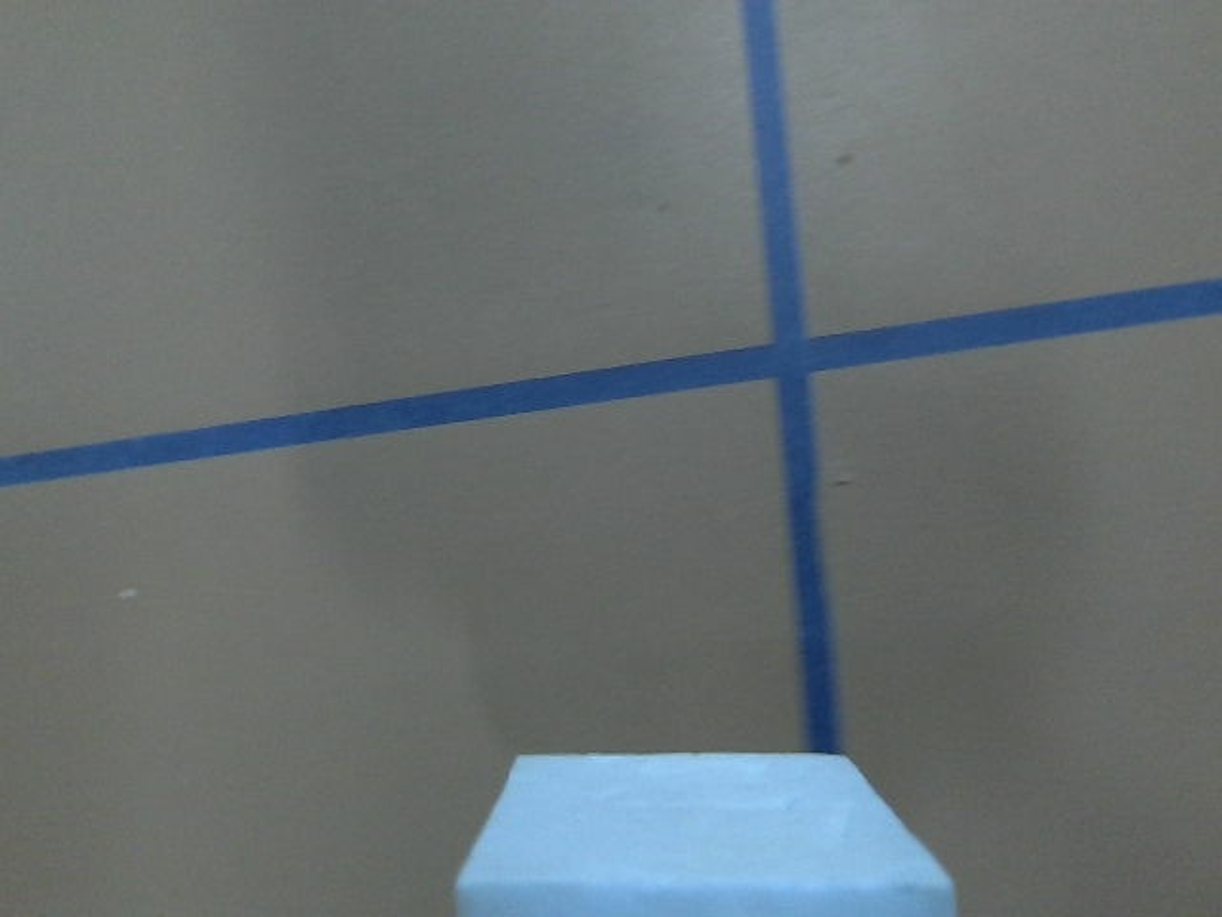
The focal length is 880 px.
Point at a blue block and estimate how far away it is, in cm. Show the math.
Location: (592, 835)
Edges: (482, 835), (911, 835)
Apparent size = 911 - 482 = 429 px
Real size ≈ 5.8 cm
Depth = focal length * real size / apparent size = 880 * 5.8 / 429 = 11.9 cm
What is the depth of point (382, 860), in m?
0.266
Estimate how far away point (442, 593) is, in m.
0.270
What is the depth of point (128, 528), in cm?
28.6
